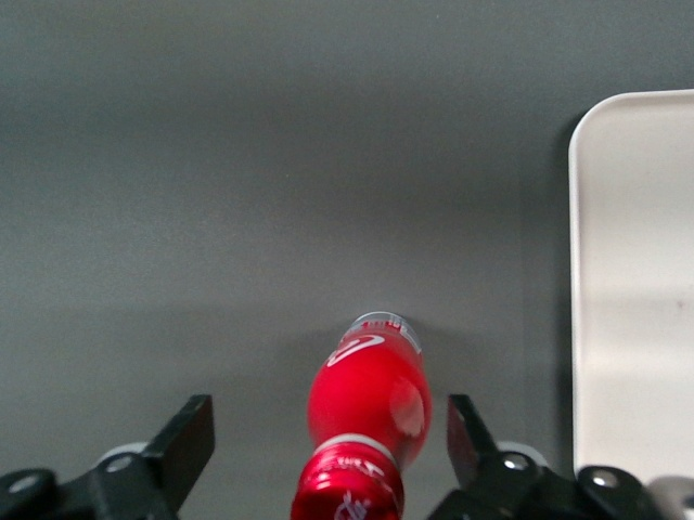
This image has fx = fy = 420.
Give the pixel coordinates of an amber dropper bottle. Not in this picture.
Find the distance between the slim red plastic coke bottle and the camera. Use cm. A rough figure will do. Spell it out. Fourteen centimetres.
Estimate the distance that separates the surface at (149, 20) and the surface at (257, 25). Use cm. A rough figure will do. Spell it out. Eight centimetres.
